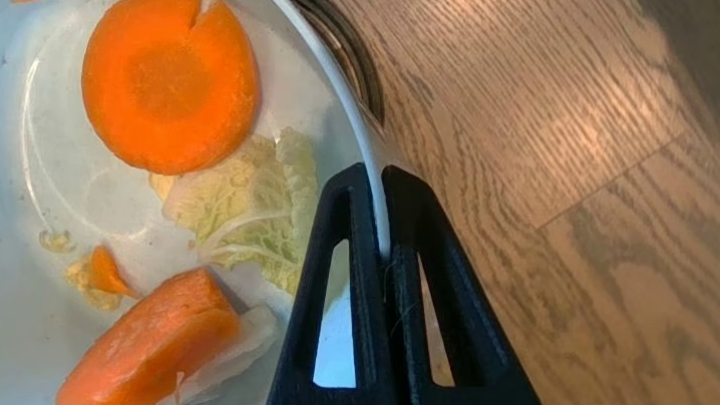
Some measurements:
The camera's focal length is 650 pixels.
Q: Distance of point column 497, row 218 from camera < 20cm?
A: no
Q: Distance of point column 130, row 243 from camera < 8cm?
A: no
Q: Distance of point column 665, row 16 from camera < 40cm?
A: no
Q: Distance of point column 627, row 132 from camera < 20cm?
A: no
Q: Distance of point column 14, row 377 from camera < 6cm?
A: no
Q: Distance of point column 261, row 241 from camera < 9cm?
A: no
